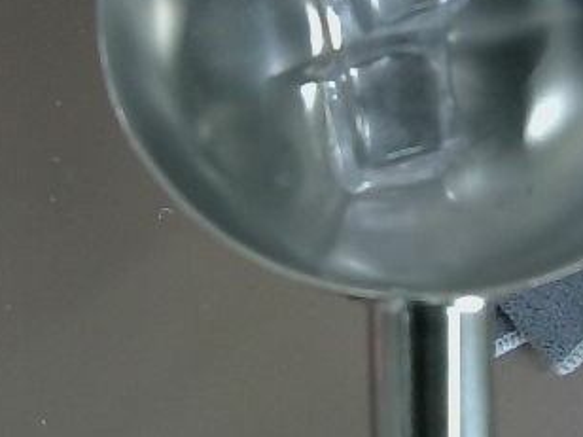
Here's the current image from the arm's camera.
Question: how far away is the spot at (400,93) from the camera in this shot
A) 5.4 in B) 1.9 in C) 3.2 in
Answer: A) 5.4 in

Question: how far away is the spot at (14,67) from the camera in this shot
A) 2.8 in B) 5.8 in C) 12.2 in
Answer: C) 12.2 in

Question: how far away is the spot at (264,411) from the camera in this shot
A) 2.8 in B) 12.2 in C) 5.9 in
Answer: B) 12.2 in

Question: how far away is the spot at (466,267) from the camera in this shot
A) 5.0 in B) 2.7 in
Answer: A) 5.0 in

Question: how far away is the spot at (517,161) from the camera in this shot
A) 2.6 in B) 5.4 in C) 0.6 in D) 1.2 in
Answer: B) 5.4 in

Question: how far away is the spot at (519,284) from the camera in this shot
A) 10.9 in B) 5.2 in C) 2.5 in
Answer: B) 5.2 in

